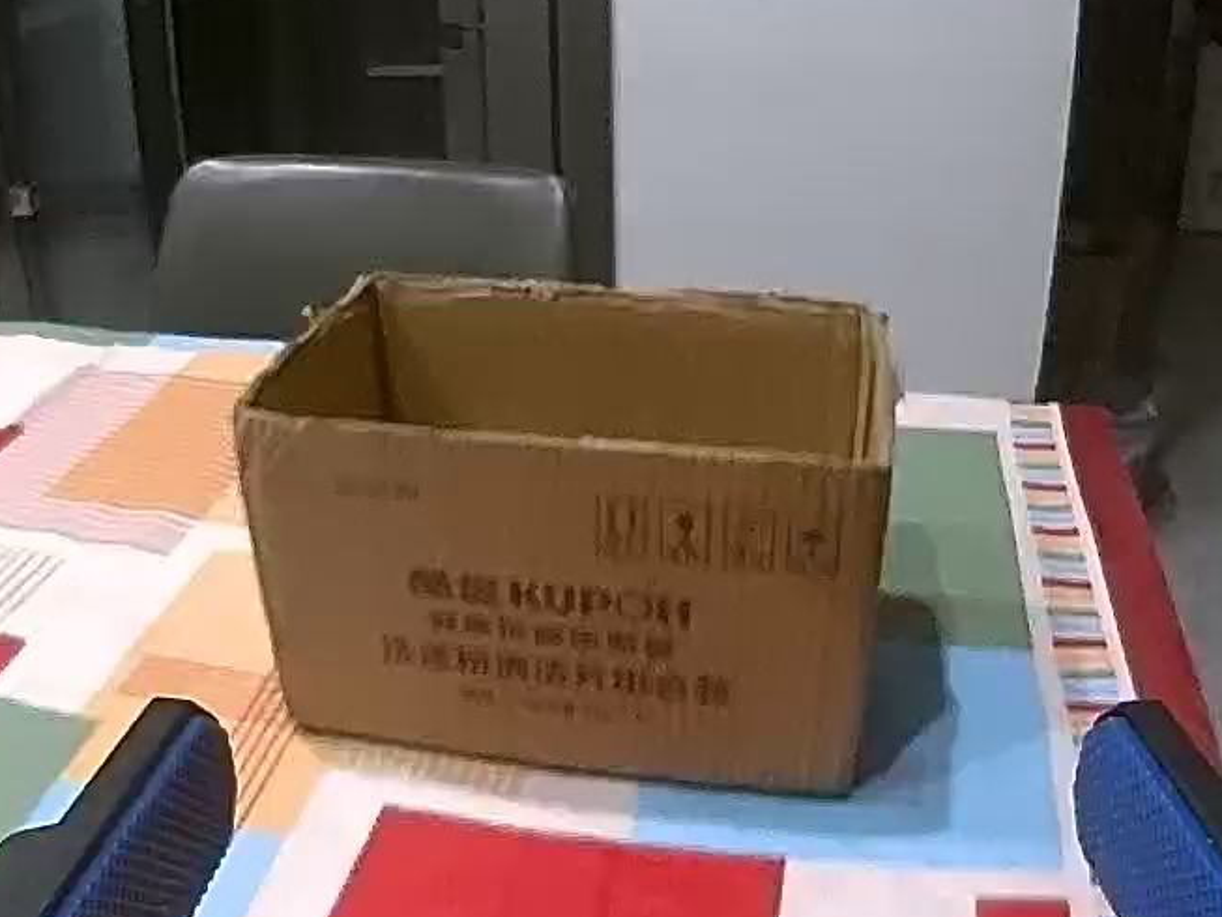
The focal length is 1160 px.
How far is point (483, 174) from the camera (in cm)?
86.3
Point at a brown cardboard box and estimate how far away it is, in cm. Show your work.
Position in the image: (581, 528)
Edge pixels: (241, 489), (880, 553)
Size in the image = √((880 − 241)² + (553 − 489)²) = 642 px
Physical size ≈ 23.1 cm
Depth = focal length × physical size / size in the image = 1160 × 23.1 / 642 = 41.7 cm
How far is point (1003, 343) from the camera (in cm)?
154.6
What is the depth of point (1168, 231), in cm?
338.9
